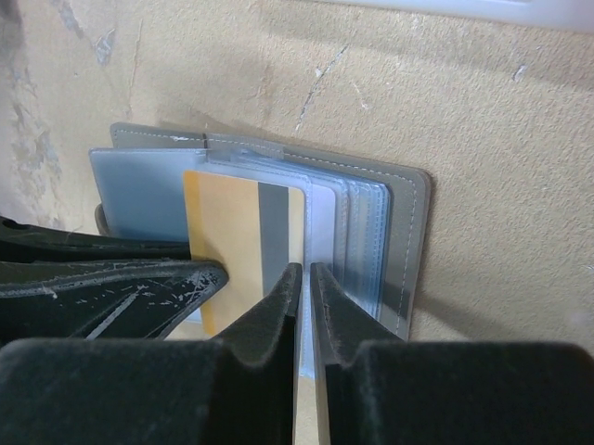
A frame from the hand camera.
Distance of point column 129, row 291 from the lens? 15.6 centimetres
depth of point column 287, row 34 14.1 centimetres
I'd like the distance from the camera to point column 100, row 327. 15.8 centimetres
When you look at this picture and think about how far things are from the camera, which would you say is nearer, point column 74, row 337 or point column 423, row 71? point column 423, row 71
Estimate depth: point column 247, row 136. 17.0 centimetres
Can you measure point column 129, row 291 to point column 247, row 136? 7.7 centimetres
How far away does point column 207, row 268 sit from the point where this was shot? 16.8 centimetres
